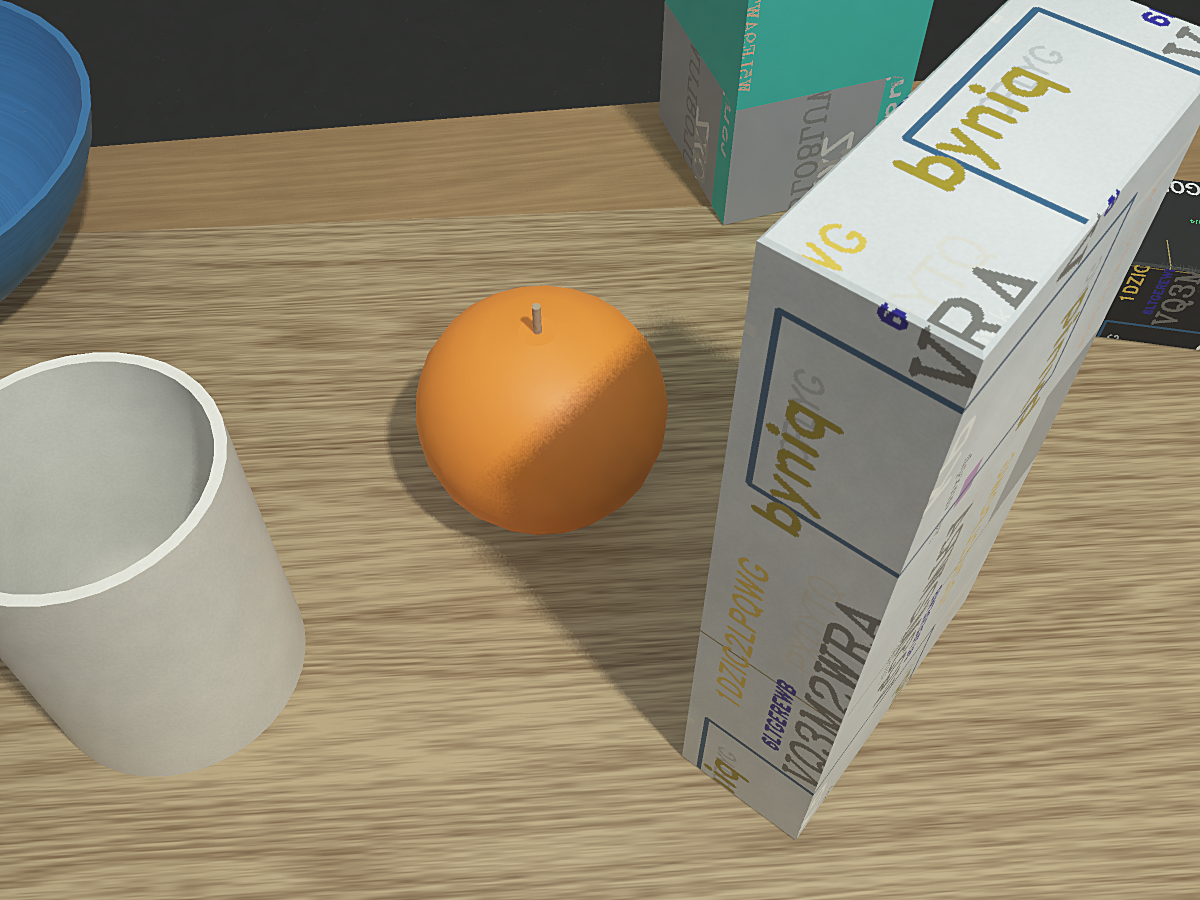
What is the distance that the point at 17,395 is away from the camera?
29.8 centimetres

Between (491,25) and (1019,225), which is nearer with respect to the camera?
(1019,225)

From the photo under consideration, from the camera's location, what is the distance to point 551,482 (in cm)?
33.6

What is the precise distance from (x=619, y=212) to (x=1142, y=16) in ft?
0.901

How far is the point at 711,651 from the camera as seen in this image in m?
0.281

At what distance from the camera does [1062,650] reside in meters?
0.358

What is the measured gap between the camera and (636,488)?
0.360 m

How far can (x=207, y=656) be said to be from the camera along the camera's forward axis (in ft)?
0.981

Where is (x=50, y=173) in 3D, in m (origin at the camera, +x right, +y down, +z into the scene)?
(-0.211, -0.106, 0.458)

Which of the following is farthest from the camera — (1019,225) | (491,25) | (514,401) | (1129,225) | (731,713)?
(491,25)

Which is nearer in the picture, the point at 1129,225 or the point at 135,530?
the point at 1129,225

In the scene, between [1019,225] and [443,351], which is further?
[443,351]

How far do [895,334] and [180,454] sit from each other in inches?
8.73

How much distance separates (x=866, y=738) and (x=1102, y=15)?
0.202 metres

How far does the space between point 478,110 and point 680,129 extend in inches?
57.08

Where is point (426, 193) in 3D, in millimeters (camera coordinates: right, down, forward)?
(-70, -104, 483)

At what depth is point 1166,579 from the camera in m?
0.373

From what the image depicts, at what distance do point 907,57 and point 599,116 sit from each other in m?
0.138

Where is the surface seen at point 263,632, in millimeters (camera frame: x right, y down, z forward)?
(-90, 49, 319)

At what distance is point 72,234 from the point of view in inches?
18.30

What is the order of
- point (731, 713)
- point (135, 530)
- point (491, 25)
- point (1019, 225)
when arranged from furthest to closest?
1. point (491, 25)
2. point (135, 530)
3. point (731, 713)
4. point (1019, 225)

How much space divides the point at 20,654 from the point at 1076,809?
27.6 cm

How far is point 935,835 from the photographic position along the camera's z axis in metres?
0.324
